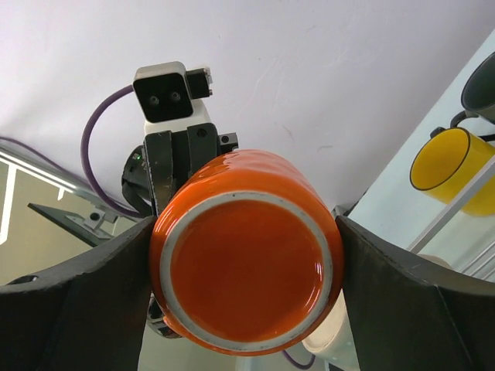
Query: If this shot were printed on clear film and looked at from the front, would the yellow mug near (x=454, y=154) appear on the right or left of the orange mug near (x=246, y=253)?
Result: right
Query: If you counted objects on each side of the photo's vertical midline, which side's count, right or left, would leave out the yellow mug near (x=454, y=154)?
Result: left
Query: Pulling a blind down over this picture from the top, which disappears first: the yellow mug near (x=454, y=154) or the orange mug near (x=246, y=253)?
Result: the yellow mug
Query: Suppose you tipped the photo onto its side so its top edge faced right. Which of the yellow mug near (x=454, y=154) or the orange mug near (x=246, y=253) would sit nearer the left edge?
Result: the orange mug
